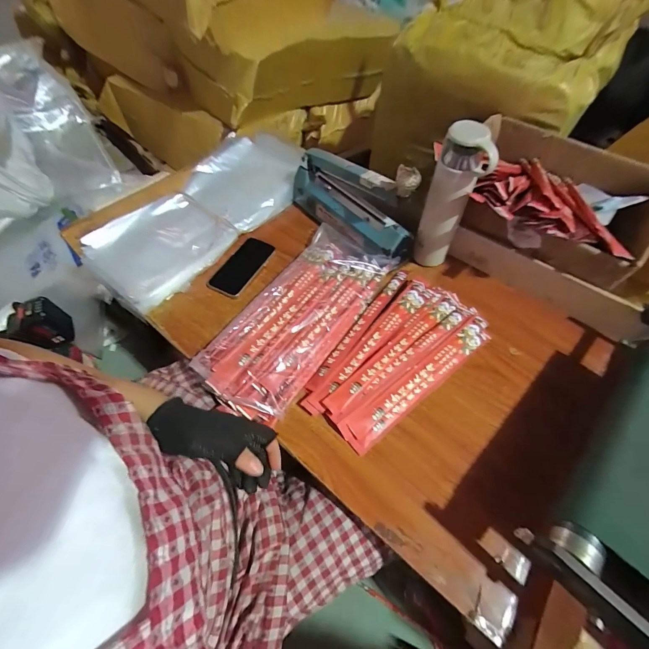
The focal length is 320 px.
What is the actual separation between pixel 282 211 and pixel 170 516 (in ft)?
2.028

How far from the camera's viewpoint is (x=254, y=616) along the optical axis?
36.8 centimetres

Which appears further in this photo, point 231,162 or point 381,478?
point 231,162

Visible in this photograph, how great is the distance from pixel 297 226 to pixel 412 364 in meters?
0.400

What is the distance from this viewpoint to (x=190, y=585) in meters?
0.223

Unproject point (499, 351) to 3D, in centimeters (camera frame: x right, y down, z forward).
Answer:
(29.8, 4.5, 54.0)

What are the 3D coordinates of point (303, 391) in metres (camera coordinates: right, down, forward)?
(-0.033, 0.105, 0.497)

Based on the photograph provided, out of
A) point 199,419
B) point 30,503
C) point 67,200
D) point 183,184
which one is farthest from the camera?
point 67,200

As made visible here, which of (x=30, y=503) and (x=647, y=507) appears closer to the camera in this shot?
(x=30, y=503)

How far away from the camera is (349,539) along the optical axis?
1.430 ft

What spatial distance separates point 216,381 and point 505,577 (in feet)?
1.443

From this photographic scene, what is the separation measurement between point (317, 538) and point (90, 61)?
6.480 feet

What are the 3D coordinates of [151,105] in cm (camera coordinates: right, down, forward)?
(-68.8, -86.7, 125.8)

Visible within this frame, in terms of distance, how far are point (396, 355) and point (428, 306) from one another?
0.122 meters

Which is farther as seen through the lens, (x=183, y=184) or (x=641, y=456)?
(x=183, y=184)

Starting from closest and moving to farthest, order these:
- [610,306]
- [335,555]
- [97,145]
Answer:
[335,555] → [610,306] → [97,145]

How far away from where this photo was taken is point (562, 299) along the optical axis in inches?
22.88

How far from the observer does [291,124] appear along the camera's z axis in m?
1.218

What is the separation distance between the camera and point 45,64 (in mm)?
1260

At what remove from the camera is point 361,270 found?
57.1 centimetres

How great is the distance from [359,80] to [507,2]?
19.99 inches

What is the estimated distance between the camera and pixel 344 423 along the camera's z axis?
46.2 centimetres

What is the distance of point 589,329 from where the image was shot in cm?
56.0
